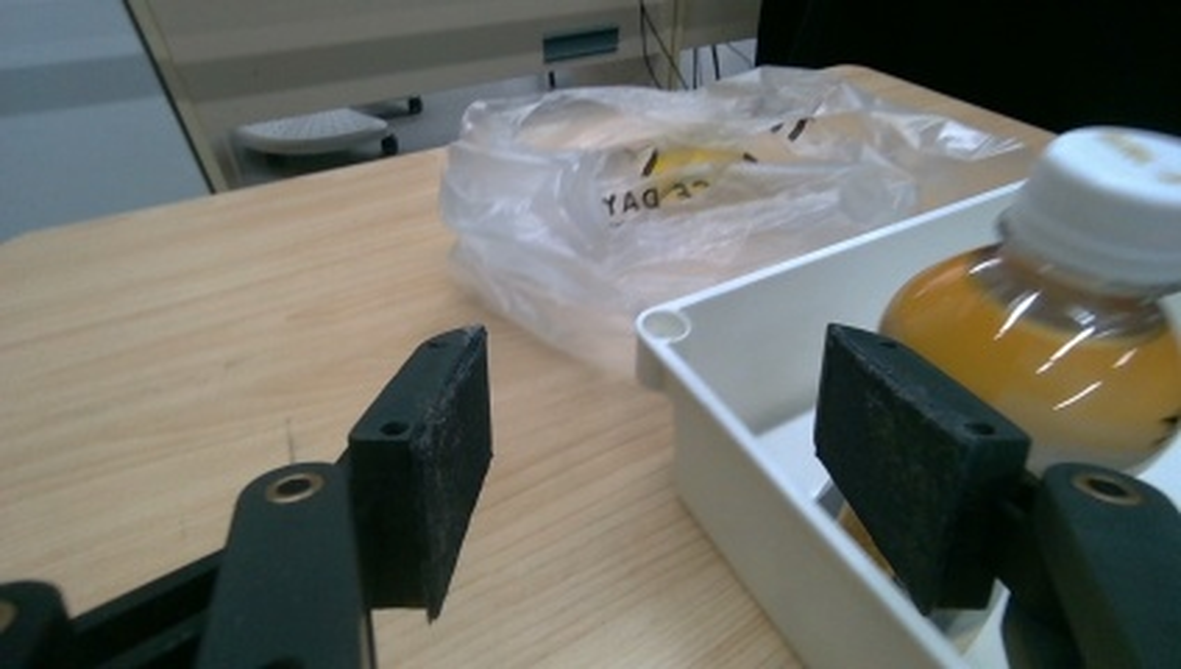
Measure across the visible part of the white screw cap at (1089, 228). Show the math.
True size ~ 3.0 cm
Endpoints: (1089, 129), (1089, 291)
Size in the image = 291 - 129 = 162 px
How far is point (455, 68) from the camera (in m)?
1.40
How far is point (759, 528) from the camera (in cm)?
19.1
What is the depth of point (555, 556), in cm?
22.6
